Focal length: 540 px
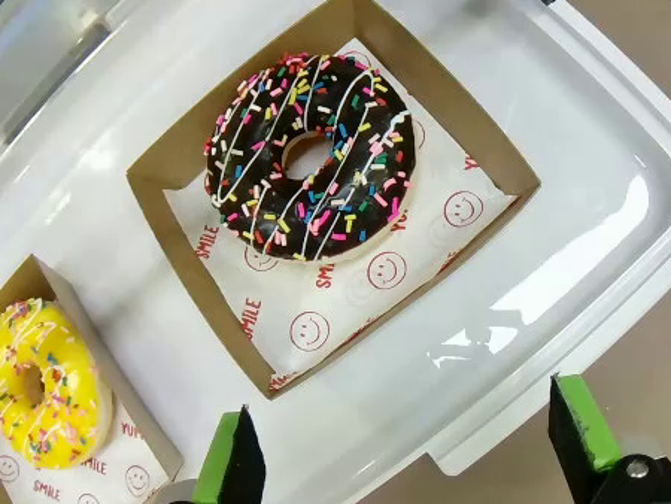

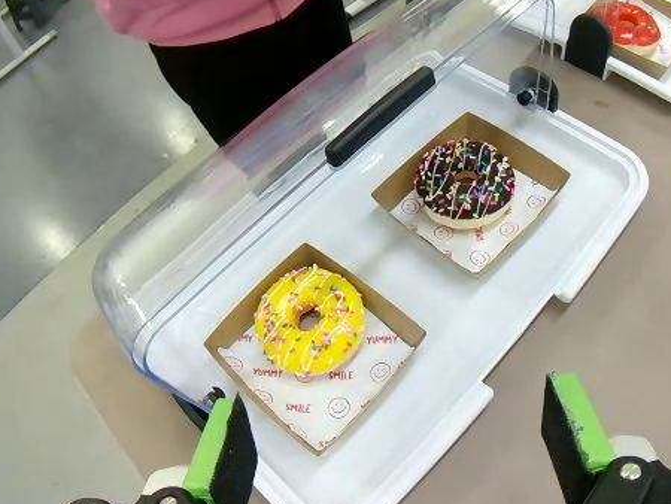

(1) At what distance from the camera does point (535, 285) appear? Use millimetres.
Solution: 450 mm
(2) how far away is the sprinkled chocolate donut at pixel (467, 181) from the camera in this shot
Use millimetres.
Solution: 475 mm
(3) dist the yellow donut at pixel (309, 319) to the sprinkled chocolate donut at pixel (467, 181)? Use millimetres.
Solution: 187 mm
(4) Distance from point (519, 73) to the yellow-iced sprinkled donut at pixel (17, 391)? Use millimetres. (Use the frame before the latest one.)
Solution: 307 mm
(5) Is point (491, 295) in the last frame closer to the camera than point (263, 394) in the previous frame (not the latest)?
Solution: nope
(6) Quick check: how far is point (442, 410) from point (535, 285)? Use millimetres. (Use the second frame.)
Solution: 138 mm
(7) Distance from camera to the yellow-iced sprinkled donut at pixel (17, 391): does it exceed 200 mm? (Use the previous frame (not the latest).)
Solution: yep
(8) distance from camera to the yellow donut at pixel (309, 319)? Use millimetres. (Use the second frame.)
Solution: 453 mm
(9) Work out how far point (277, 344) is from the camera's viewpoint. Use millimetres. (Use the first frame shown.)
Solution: 250 mm
